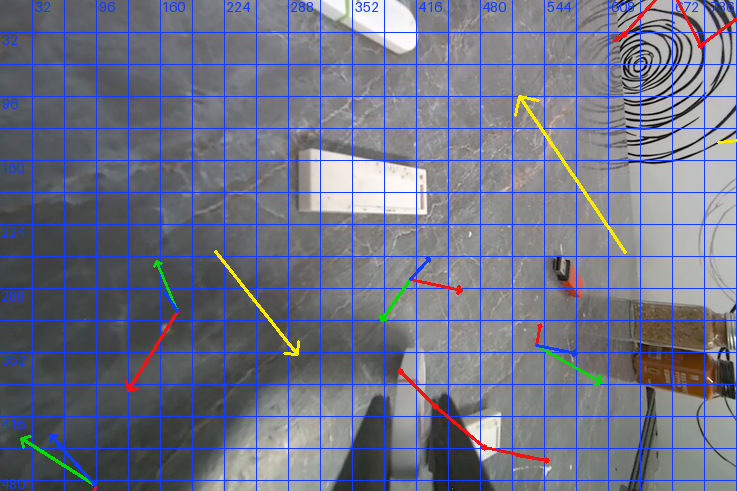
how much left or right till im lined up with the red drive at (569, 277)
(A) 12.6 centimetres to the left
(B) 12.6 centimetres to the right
B

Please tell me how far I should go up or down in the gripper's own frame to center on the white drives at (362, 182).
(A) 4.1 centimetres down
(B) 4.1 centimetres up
B

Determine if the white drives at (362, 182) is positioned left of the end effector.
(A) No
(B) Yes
B

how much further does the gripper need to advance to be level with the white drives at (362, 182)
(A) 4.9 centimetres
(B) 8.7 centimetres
A

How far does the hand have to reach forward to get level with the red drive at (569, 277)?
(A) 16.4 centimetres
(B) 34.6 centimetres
A

